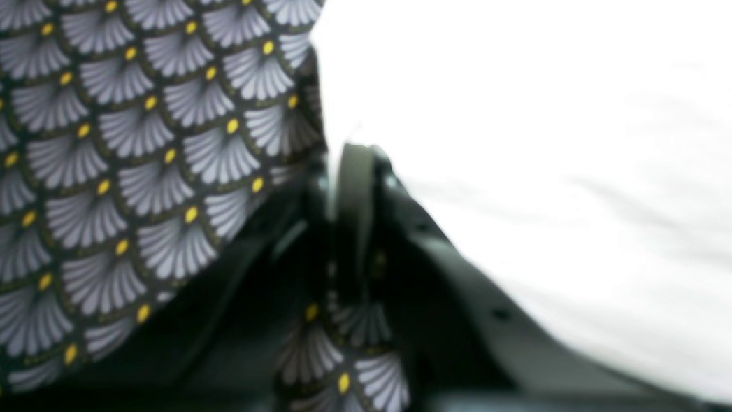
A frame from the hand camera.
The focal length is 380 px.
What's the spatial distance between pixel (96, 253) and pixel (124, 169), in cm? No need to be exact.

3 cm.

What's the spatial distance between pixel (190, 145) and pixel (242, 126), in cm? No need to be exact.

2 cm.

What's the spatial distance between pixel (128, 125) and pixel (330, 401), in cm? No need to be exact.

13 cm.

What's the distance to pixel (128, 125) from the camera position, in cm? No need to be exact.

15 cm.

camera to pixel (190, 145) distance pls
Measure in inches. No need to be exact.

6 in.

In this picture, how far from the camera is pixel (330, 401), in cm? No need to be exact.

14 cm.

